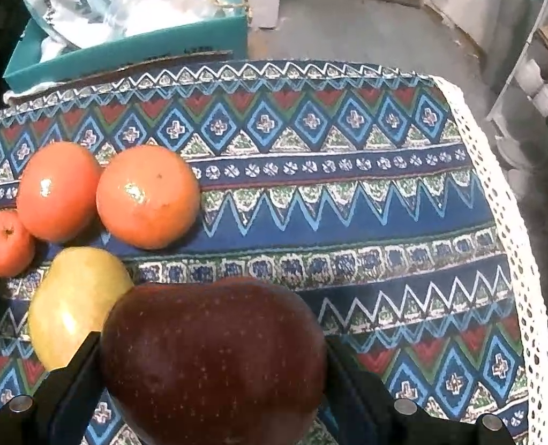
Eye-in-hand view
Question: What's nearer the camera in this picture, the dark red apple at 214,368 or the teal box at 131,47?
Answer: dark red apple

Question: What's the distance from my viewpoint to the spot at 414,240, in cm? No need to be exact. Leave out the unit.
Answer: 21

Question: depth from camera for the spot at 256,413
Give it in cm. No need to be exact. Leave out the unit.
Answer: 7

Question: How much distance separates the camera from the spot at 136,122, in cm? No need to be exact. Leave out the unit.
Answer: 25

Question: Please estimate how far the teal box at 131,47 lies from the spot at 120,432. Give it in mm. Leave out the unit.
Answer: 421

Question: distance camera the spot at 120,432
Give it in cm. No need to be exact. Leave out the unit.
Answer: 14

